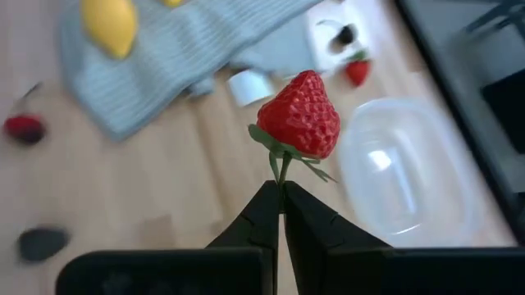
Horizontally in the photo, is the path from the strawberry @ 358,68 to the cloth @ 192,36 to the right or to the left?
left
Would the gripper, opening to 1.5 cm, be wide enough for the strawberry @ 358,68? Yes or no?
no
